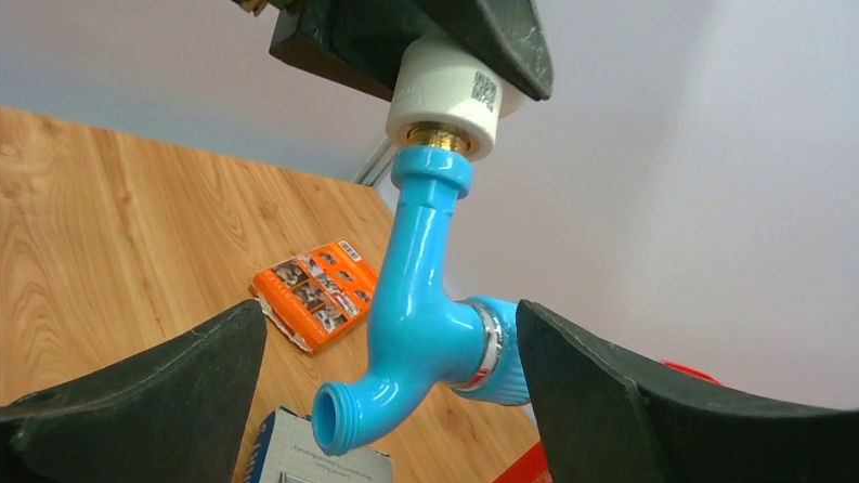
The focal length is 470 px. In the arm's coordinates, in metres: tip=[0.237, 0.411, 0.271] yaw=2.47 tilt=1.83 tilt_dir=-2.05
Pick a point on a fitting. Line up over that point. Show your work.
Fitting: at (447, 98)
Going straight down, the gripper lands at: (376, 313)
Gap right in the picture ≈ -0.017 m, after correcting for the viewing angle (in raw pixels, the point is right of the landing spot)
Gap up in the picture ≈ 0.028 m
Picture right, in the arm's axes = (cos(yaw), sin(yaw)) = (cos(2.47), sin(2.47)) = (-0.783, 0.622)
Picture up, in the arm's axes = (-sin(yaw), cos(yaw)) = (-0.622, -0.783)
Move = gap right × picture right + gap up × picture up = -0.017 × (-0.783, 0.622) + 0.028 × (-0.622, -0.783) = (-0.004, -0.032) m
Goal = tip + move = (0.237, 0.411) + (-0.004, -0.032) = (0.233, 0.379) m
Length of the move = √((-0.004)² + (-0.032)²) = 0.032 m
Lined up before moving (within 0.02 m)? 0.032 ≥ 0.02, so no
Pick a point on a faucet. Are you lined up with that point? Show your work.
Faucet: at (416, 335)
Going straight down, the gripper lands at: (376, 313)
Gap right in the picture ≈ 0.007 m
Gap up in the picture ≈ -0.018 m
Picture right, in the arm's axes = (cos(yaw), sin(yaw)) = (cos(2.47), sin(2.47)) = (-0.783, 0.622)
Picture up, in the arm's axes = (-sin(yaw), cos(yaw)) = (-0.622, -0.783)
Move = gap right × picture right + gap up × picture up = 0.007 × (-0.783, 0.622) + (-0.018) × (-0.622, -0.783) = (0.006, 0.018) m
Goal = tip + move = (0.237, 0.411) + (0.006, 0.018) = (0.243, 0.429) m
Length of the move = √(0.006² + 0.018²) = 0.019 m
Lined up (within 0.02 m)? 0.019 < 0.02, so yes
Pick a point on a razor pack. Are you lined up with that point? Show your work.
Razor pack: at (320, 477)
Going straight down, the gripper lands at: (376, 313)
Gap right in the picture ≈ 0.094 m, after correcting for the viewing angle (in raw pixels, the point is left of the landing spot)
Gap up in the picture ≈ 0.092 m, after correcting for the viewing angle (in raw pixels, the point is below the landing spot)
Picture right, in the arm's axes = (cos(yaw), sin(yaw)) = (cos(2.47), sin(2.47)) = (-0.783, 0.622)
Picture up, in the arm's axes = (-sin(yaw), cos(yaw)) = (-0.622, -0.783)
Move = gap right × picture right + gap up × picture up = 0.094 × (-0.783, 0.622) + 0.092 × (-0.622, -0.783) = (-0.131, -0.014) m
Goal = tip + move = (0.237, 0.411) + (-0.131, -0.014) = (0.106, 0.397) m
Length of the move = √((-0.131)² + (-0.014)²) = 0.132 m
Lined up (within 0.02 m)? 0.132 ≥ 0.02, so no
